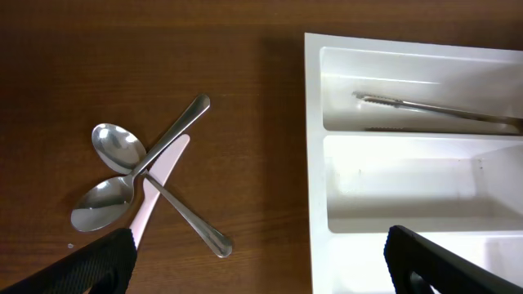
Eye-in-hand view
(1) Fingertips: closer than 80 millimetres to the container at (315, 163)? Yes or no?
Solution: No
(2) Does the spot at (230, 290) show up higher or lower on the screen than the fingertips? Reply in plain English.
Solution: In the photo, the spot at (230, 290) appears lower than the fingertips.
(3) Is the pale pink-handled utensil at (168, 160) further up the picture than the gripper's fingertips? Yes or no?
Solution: Yes.
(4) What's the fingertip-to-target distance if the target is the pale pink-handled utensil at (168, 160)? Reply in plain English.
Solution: From the end effector fingertips to the pale pink-handled utensil at (168, 160) it is 225 millimetres.
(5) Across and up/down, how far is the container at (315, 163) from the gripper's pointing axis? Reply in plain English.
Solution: To line the gripper up with the container at (315, 163) in its own frame, it should move 52 millimetres right and 58 millimetres down.
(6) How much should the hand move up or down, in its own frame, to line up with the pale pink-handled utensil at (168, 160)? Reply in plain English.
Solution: The TCP, moving up or down in the end effector's frame to center on the pale pink-handled utensil at (168, 160), needs to go 70 millimetres down.
